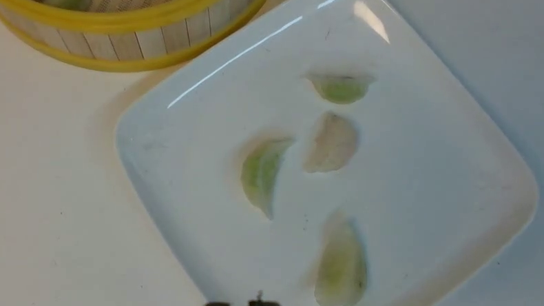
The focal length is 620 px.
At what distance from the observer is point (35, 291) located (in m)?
0.413

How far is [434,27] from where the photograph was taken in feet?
1.641

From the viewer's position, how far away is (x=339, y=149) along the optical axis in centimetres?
45.1

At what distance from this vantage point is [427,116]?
18.48 inches

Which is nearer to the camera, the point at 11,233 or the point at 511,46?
the point at 11,233

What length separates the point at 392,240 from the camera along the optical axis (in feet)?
1.436

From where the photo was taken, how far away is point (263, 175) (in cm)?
43.5

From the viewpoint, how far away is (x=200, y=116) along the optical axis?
457 mm

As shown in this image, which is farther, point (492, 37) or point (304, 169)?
point (492, 37)

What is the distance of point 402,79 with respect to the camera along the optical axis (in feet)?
1.568

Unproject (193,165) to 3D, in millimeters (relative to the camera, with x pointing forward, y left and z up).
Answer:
(445, 56, -9)

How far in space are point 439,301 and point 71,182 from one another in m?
0.269

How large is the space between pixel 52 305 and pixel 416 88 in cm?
30.5

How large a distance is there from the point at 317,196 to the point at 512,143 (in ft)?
0.494

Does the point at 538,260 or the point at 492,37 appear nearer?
the point at 538,260

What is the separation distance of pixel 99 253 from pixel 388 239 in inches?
7.95

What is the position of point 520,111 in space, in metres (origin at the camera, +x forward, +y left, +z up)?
(0.481, -0.184, 0.030)

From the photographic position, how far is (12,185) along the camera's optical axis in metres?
0.437

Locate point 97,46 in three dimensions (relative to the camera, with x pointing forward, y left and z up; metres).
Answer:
(0.437, 0.123, 0.075)

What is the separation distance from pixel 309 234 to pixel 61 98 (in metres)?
0.210

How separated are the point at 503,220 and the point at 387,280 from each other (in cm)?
9.3
